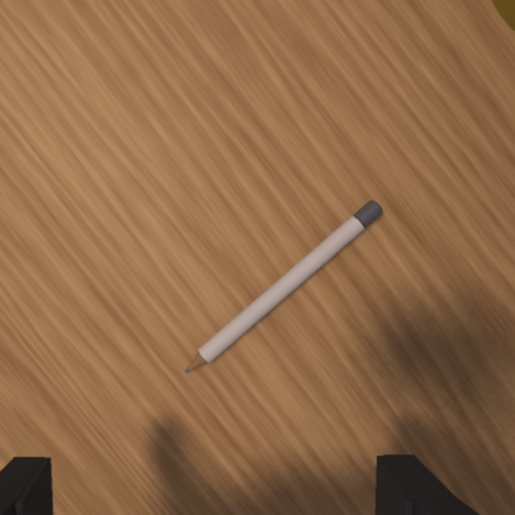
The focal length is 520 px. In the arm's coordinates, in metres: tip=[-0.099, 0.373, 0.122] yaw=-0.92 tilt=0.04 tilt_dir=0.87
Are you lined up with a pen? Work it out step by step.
Pen: pixel (287, 284)
Spot straight below the gripper: (214, 374)
Gap right in the picture ≈ 0.033 m
Gap up in the picture ≈ 0.043 m
Picture right, in the arm's axes = (cos(yaw), sin(yaw)) = (cos(-0.92), sin(-0.92)) = (0.606, -0.796)
Picture up, in the arm's axes = (-sin(yaw), cos(yaw)) = (0.796, 0.606)
Move = gap right * picture right + gap up * picture up = 0.033 * (0.606, -0.796) + 0.043 * (0.796, 0.606) = (0.054, 0.000) m
New position = tip + move = (-0.099, 0.373) + (0.054, 0.000) = (-0.045, 0.373) m
Distance to move = sqrt(0.054^2 + 0.000^2) = 0.054 m
Lined up (within 0.02 m)? 0.054 >= 0.02, so no
